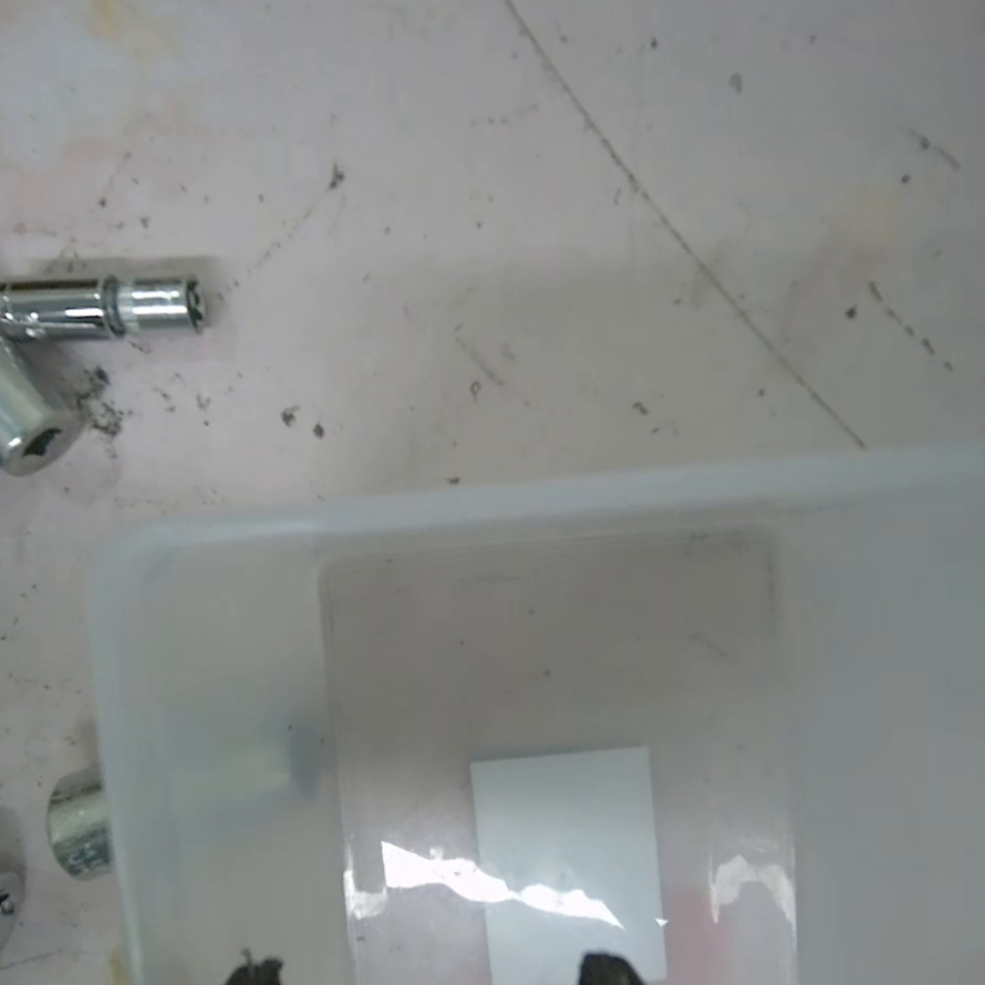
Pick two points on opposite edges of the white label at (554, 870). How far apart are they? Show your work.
True size ≈ 3.3 cm
Opposite edges: (493, 876), (657, 861)
Size in pixels = √((657 − 493)² + (876 − 861)²) = 165 px
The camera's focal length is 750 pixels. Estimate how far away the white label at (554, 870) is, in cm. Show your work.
Distance from the camera = focal length × true size ÷ size in pixels = 750 × 3.3 ÷ 165 = 15.0 cm
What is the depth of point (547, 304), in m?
0.143
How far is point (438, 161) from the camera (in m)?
0.142
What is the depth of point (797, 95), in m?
0.136
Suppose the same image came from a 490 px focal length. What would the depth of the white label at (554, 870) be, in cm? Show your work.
Distance from the camera = focal length × true size ÷ size in pixels = 490 × 3.3 ÷ 165 = 9.8 cm
